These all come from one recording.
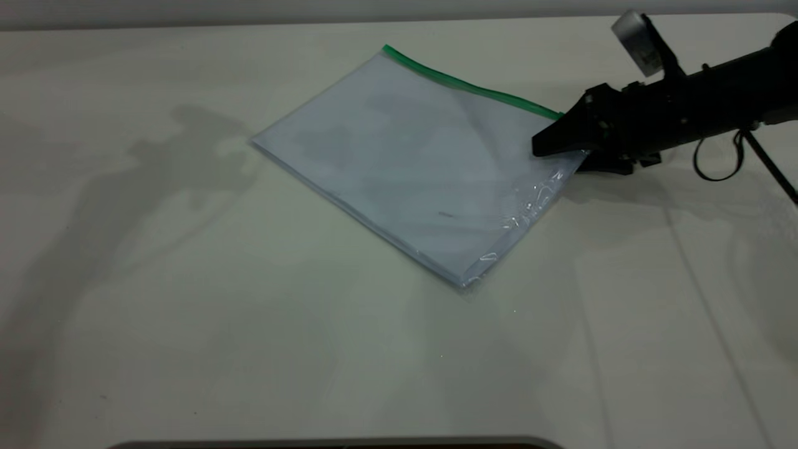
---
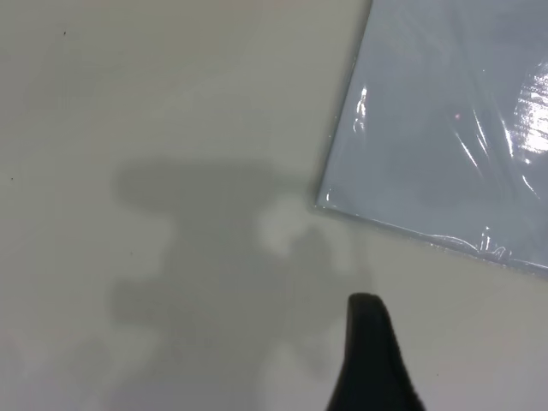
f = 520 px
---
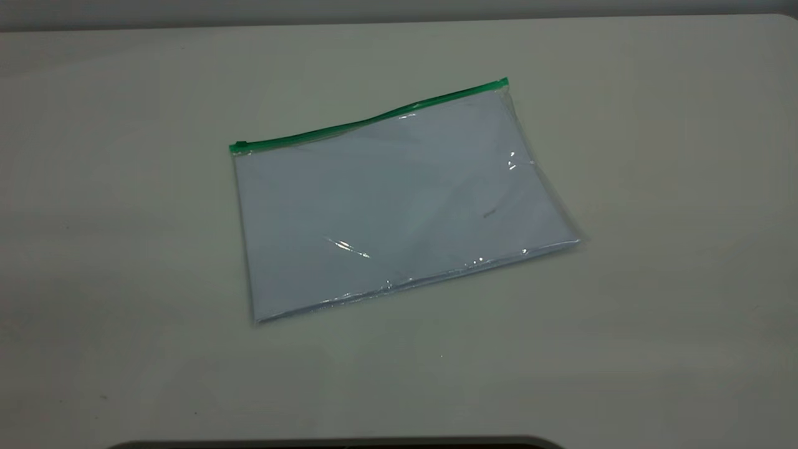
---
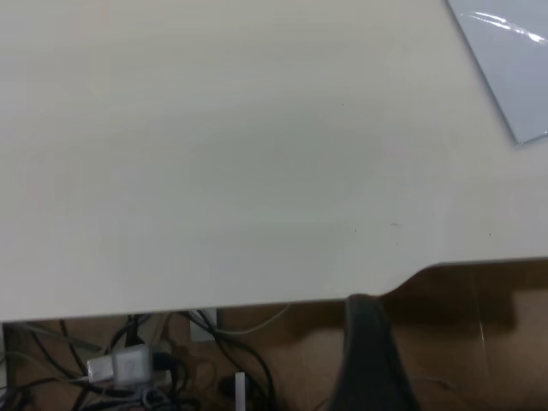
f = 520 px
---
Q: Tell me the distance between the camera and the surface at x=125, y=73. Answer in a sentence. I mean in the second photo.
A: It's 32.1 cm away.
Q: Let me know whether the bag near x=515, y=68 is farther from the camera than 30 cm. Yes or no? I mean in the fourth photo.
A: yes
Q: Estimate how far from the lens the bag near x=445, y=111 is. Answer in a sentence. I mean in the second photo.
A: It's roughly 34.1 cm from the lens.
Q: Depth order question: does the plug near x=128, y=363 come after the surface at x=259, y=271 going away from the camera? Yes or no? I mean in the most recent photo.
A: yes
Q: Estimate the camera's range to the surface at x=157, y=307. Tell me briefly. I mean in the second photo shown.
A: 32.0 cm or so.
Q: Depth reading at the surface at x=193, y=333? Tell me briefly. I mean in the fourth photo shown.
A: Estimated at 125.7 cm.
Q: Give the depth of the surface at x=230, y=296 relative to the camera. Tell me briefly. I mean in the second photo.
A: Around 32.5 cm.
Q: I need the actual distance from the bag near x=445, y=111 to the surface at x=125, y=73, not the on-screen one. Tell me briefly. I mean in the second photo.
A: About 20.3 cm, straight-line.
